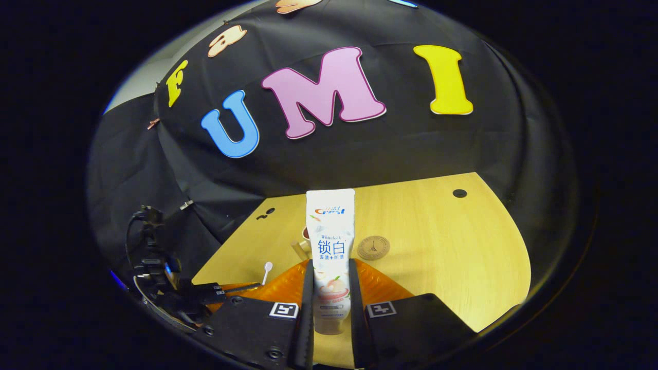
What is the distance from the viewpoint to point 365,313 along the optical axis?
0.061 meters

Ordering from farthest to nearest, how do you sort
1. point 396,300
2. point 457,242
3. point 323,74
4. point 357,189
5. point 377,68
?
1. point 357,189
2. point 323,74
3. point 377,68
4. point 457,242
5. point 396,300

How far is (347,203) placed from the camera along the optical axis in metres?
0.132

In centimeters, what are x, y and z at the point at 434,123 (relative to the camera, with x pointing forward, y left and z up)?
(43.5, -35.4, 25.4)

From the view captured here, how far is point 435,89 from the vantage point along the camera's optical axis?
345 millimetres

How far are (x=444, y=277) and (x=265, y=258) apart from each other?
1.789 feet

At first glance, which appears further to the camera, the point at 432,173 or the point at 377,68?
the point at 432,173

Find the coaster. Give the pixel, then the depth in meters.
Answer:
[373, 246], 0.416 meters

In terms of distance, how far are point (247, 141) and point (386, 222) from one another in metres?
0.649

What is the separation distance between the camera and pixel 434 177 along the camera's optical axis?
585 mm

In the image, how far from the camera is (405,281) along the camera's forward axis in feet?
0.932

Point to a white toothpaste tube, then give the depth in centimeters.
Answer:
(329,241), 12.5 centimeters

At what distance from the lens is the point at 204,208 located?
0.886m

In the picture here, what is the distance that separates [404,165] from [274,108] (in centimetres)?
54.0

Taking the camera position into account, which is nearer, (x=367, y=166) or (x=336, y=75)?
(x=336, y=75)

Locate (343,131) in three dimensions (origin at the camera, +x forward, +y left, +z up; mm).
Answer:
(537, -47, 227)

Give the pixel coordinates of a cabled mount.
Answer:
(154, 267)

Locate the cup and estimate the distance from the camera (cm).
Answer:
(304, 244), 43.6 cm

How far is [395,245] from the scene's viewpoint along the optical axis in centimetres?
39.1

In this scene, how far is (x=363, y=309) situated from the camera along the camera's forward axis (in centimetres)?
6.5

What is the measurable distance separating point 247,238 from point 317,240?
682 millimetres
